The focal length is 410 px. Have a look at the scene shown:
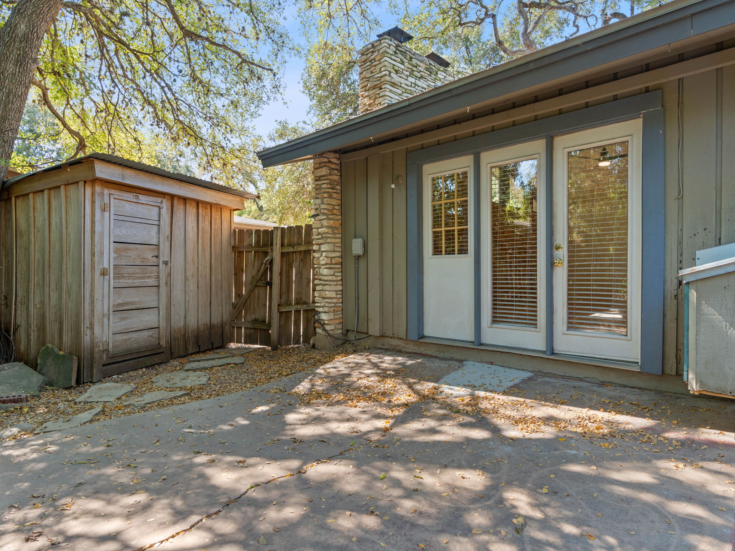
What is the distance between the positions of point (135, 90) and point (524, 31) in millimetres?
9674

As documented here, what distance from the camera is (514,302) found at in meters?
4.02

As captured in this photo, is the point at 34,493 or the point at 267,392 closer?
the point at 34,493

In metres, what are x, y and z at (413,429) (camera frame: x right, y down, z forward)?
(0.30, 1.01, 2.67)

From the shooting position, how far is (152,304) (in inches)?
194

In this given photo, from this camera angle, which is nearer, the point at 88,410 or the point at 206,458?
the point at 206,458

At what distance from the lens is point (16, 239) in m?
4.96

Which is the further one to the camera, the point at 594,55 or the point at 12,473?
the point at 594,55

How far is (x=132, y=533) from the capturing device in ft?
5.42

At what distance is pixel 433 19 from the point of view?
1130cm

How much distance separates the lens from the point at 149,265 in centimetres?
489

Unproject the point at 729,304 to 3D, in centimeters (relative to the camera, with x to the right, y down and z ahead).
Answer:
(201, 16, 218)

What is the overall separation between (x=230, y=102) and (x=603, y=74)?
678 cm

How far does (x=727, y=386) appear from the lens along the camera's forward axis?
7.15 feet

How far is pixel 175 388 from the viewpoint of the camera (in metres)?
4.00

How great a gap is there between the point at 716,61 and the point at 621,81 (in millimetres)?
600

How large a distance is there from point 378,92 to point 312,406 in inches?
188

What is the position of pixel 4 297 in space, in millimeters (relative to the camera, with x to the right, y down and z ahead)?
(-4311, 262, 5120)

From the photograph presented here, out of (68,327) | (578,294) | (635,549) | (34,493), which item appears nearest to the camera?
(635,549)

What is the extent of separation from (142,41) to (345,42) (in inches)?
141

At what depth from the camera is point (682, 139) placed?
3.02 metres

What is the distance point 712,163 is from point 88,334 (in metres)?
5.70

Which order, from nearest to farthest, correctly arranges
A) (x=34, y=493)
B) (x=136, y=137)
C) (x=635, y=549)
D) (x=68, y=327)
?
(x=635, y=549)
(x=34, y=493)
(x=68, y=327)
(x=136, y=137)
